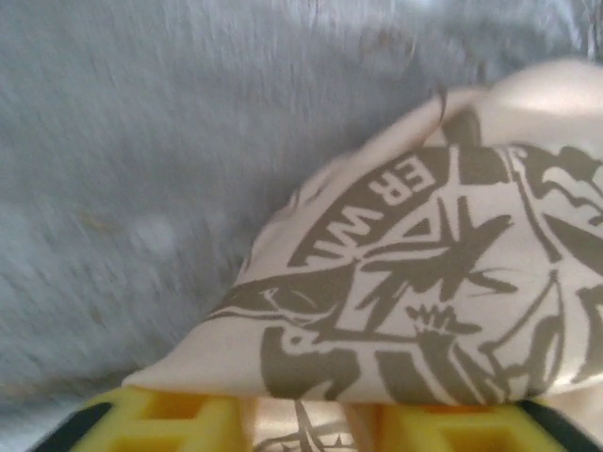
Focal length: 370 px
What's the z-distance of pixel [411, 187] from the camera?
~83 millimeters

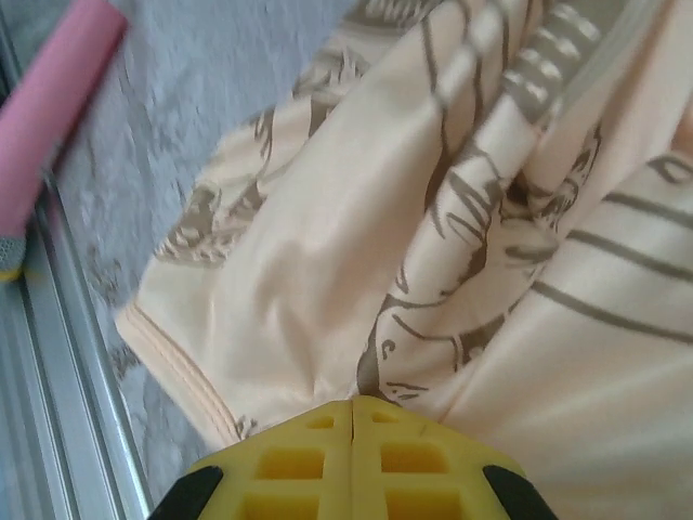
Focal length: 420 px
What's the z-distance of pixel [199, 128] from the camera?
~184 millimeters

